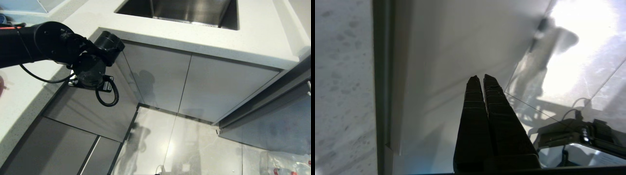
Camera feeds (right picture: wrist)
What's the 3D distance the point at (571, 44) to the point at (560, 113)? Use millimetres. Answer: 345 millimetres
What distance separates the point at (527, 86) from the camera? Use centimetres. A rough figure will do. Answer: 85 centimetres
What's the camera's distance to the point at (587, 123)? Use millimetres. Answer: 750 millimetres
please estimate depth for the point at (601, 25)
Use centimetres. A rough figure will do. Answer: 62 centimetres
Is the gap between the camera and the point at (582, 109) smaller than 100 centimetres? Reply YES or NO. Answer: YES
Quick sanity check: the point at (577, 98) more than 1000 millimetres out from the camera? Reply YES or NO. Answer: NO
